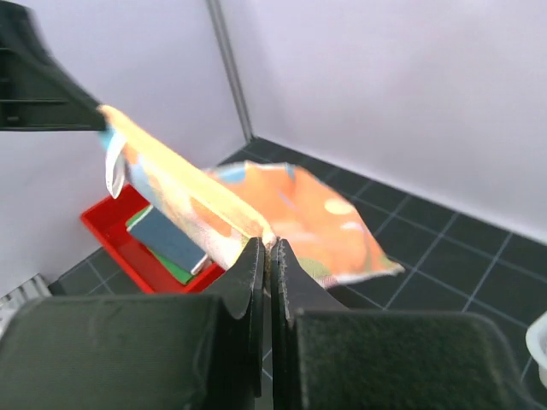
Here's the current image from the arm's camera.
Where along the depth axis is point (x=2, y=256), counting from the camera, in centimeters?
76.8 centimeters.
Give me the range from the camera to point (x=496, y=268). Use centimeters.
60.9 centimeters.
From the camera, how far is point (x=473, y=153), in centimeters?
65.3 centimeters.
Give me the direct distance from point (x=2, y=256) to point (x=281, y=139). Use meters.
0.789 meters.
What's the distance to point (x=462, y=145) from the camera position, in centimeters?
65.7 centimeters.
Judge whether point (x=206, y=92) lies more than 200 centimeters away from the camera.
No.
